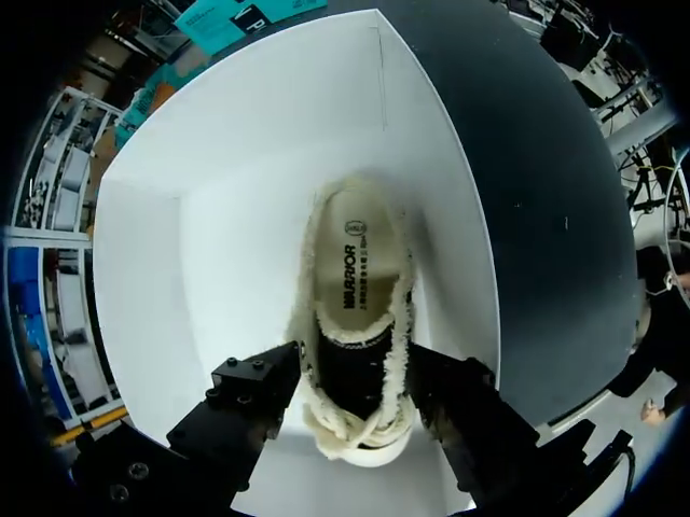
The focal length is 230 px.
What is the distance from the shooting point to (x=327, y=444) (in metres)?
0.128

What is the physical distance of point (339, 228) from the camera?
0.168 meters

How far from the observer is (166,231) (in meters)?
0.225

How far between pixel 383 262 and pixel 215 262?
0.191 metres

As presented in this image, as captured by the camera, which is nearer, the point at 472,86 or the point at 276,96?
the point at 276,96

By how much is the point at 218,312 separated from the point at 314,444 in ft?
0.645

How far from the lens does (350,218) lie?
167 mm

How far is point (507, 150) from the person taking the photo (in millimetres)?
181

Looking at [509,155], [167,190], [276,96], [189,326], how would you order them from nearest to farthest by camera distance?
[276,96], [509,155], [167,190], [189,326]

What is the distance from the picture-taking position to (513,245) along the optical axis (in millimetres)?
182

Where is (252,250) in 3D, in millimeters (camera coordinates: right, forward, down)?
(-102, 220, -15)

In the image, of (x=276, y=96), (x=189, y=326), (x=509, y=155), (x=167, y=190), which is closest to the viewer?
(x=276, y=96)

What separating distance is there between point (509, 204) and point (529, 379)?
197mm

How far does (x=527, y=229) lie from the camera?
0.179 metres

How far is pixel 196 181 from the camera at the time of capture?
21.8 cm

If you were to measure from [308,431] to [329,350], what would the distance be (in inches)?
6.24

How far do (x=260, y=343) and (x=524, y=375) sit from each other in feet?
0.968

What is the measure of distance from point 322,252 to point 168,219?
23.7 cm

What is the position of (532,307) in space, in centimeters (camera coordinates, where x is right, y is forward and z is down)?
(18.6, 17.8, 4.4)

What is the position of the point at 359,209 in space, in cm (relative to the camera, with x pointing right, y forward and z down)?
(0.6, 16.6, -4.1)

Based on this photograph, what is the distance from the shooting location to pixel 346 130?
198mm

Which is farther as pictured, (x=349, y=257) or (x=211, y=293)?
(x=211, y=293)

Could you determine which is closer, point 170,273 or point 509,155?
point 509,155
